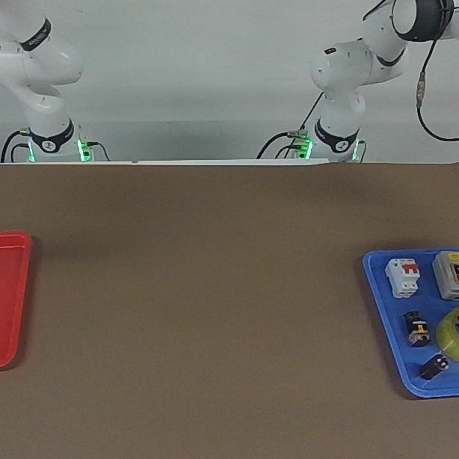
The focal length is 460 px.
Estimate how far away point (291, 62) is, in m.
1.695
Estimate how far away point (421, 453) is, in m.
0.823
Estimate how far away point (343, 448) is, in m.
0.825
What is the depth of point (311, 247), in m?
1.095
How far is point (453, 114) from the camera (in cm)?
191.7
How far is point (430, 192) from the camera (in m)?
1.203
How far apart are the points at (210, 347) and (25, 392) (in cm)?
36.9
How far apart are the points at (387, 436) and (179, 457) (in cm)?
38.3
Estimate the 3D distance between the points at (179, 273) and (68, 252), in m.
0.266
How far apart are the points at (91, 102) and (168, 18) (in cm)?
45.5
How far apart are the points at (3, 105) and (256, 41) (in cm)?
99.1
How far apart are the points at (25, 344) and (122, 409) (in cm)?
24.5
